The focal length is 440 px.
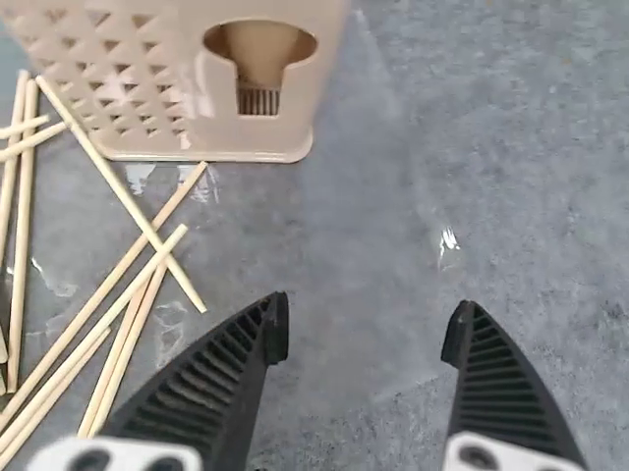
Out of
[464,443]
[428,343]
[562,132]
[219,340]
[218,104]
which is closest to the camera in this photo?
[464,443]

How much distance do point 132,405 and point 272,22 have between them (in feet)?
0.519

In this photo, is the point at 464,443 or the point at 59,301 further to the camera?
the point at 59,301

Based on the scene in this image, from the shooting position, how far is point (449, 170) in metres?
0.331

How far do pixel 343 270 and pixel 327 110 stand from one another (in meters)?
0.120

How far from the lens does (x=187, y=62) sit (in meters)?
0.203

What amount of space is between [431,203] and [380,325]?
0.315ft

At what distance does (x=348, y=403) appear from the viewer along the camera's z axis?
0.271 meters

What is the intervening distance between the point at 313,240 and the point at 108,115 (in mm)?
141

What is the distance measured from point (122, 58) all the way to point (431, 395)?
0.255 metres

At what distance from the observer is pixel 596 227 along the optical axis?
0.344 metres

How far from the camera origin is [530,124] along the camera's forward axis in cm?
36.0

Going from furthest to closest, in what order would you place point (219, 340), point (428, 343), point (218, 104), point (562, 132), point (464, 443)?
point (562, 132) > point (428, 343) > point (218, 104) > point (219, 340) > point (464, 443)

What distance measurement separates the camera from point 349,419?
0.269 metres

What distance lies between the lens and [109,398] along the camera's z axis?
251 mm

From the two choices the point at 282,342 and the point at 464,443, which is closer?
the point at 464,443

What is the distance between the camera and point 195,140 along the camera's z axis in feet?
0.911

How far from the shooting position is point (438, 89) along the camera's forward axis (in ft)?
1.153

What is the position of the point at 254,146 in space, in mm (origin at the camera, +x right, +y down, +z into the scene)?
(-45, -58, 288)

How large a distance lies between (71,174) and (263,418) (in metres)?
0.195

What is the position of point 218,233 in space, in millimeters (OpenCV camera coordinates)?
(-69, -2, 289)

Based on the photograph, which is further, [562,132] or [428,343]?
[562,132]

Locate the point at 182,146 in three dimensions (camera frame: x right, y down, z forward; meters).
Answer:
(-0.091, -0.058, 0.286)
